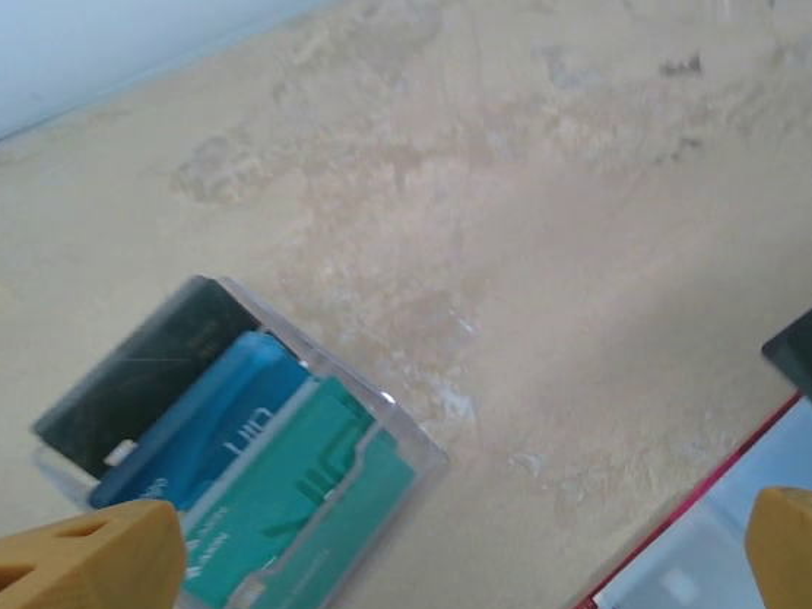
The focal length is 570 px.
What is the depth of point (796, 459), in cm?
23.1
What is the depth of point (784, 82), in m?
0.362
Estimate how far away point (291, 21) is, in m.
0.497
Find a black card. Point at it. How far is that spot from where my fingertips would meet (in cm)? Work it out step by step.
Where the fingertips would meet: pixel (459, 518), depth ≈ 9.4 cm
Black card: pixel (114, 405), depth ≈ 22.5 cm
Ahead = object depth - fingertip depth = 22.5 - 9.4 = 13.1 cm
Right of the fingertips ≈ -13.6 cm
Down from the fingertips ≈ 0.4 cm
Distance = sqrt(ahead^2 + right^2 + down^2) = sqrt(13.1^2 + (-13.6)^2 + 0.4^2) = 18.9 cm
